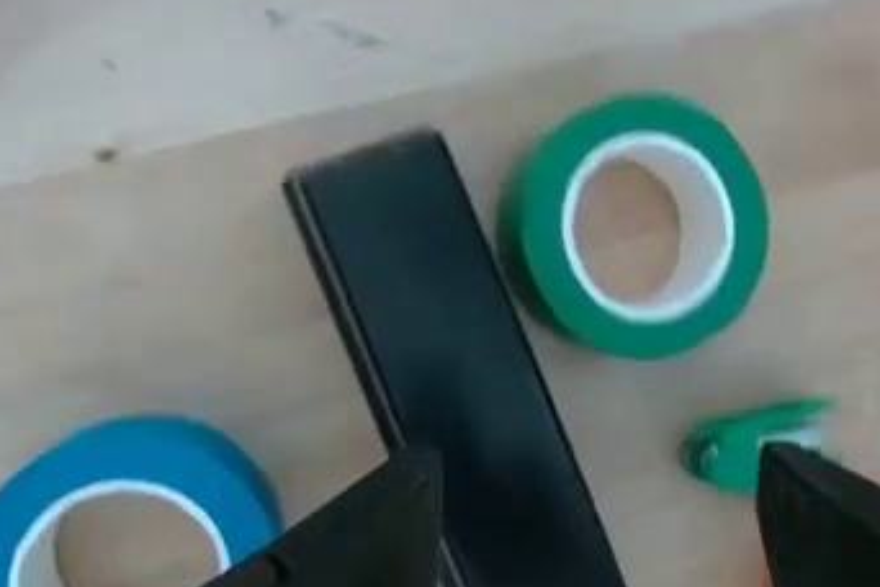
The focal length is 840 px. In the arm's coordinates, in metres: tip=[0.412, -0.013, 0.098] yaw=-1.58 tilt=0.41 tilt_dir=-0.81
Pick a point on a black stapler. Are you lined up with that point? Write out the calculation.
Black stapler: at (487, 498)
Where the gripper would land: (485, 404)
Offset right in the picture ≈ -0.001 m
Offset up in the picture ≈ -0.018 m
Picture right, in the arm's axes = (cos(yaw), sin(yaw)) = (cos(-1.58), sin(-1.58)) = (-0.009, -1.000)
Picture up, in the arm's axes = (-sin(yaw), cos(yaw)) = (1.000, -0.009)
Move = offset right × picture right + offset up × picture up = -0.001 × (-0.009, -1.000) + (-0.018) × (1.000, -0.009) = (-0.018, 0.001) m
Goal = tip + move = (0.412, -0.013) + (-0.018, 0.001) = (0.394, -0.012) m
Length of the move = √((-0.018)² + 0.001²) = 0.018 m
Lined up (within 0.02 m)? 0.018 < 0.02, so yes
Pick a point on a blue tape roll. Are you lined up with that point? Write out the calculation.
Blue tape roll: at (114, 536)
Where the gripper would land: (485, 404)
Offset right in the picture ≈ -0.075 m
Offset up in the picture ≈ -0.034 m
Picture right, in the arm's axes = (cos(yaw), sin(yaw)) = (cos(-1.58), sin(-1.58)) = (-0.009, -1.000)
Picture up, in the arm's axes = (-sin(yaw), cos(yaw)) = (1.000, -0.009)
Move = offset right × picture right + offset up × picture up = -0.075 × (-0.009, -1.000) + (-0.034) × (1.000, -0.009) = (-0.033, 0.075) m
Goal = tip + move = (0.412, -0.013) + (-0.033, 0.075) = (0.379, 0.062) m
Length of the move = √((-0.033)² + 0.075²) = 0.082 m
Lined up (within 0.02 m)? 0.082 ≥ 0.02, so no
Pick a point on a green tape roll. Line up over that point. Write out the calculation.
Green tape roll: at (636, 222)
Where the gripper would land: (485, 404)
Offset right in the picture ≈ 0.052 m
Offset up in the picture ≈ 0.038 m
Picture right, in the arm's axes = (cos(yaw), sin(yaw)) = (cos(-1.58), sin(-1.58)) = (-0.009, -1.000)
Picture up, in the arm's axes = (-sin(yaw), cos(yaw)) = (1.000, -0.009)
Move = offset right × picture right + offset up × picture up = 0.052 × (-0.009, -1.000) + 0.038 × (1.000, -0.009) = (0.038, -0.052) m
Goal = tip + move = (0.412, -0.013) + (0.038, -0.052) = (0.450, -0.065) m
Length of the move = √(0.038² + (-0.052)²) = 0.064 m
Lined up before the move (within 0.02 m)? 0.064 ≥ 0.02, so no
